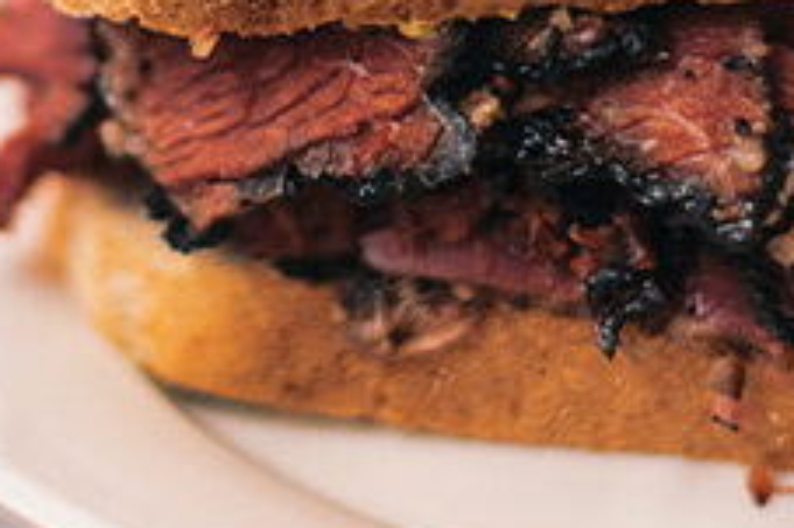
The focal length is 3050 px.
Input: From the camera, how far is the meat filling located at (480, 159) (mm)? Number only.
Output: 252
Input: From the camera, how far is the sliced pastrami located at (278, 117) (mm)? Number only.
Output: 254
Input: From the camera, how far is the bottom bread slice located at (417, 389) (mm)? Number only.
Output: 259
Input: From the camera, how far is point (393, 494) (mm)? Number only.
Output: 255
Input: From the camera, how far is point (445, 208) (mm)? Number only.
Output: 255
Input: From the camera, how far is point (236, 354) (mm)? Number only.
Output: 261
